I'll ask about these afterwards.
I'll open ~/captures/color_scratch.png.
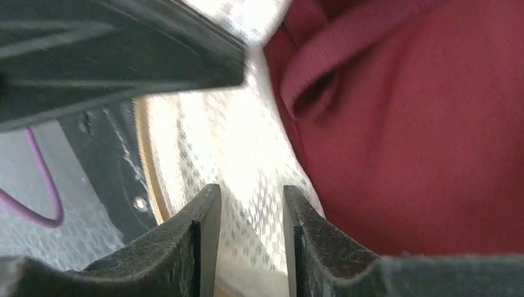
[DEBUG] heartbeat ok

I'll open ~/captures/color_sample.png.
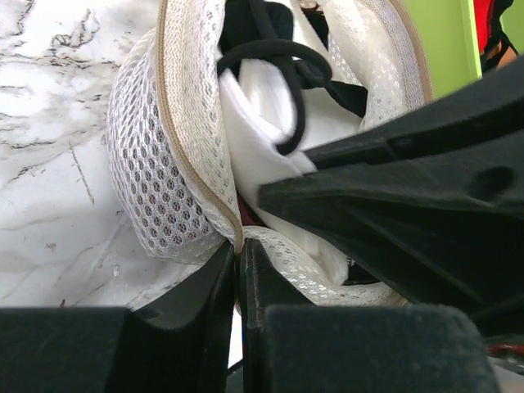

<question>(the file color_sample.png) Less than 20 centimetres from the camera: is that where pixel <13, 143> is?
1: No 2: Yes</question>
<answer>2</answer>
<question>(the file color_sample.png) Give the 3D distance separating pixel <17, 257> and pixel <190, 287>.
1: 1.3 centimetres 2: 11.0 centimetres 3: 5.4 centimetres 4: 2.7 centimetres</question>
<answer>2</answer>
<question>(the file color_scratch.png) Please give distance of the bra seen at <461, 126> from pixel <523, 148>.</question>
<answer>2.0 centimetres.</answer>
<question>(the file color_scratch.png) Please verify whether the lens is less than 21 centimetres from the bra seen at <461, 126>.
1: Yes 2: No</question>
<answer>1</answer>
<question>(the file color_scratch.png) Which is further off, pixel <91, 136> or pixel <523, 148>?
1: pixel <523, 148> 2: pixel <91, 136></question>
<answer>2</answer>
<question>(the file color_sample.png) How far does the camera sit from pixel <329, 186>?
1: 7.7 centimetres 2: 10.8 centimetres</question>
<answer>2</answer>
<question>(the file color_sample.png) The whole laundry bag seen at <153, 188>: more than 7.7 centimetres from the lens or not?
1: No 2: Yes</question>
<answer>2</answer>
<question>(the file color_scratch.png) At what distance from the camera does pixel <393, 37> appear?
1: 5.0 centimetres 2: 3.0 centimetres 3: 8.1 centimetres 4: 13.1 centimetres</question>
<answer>4</answer>
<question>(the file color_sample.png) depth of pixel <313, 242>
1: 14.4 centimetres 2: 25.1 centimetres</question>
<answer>1</answer>
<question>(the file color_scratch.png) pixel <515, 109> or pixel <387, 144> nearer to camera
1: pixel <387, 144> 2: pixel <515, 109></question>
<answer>2</answer>
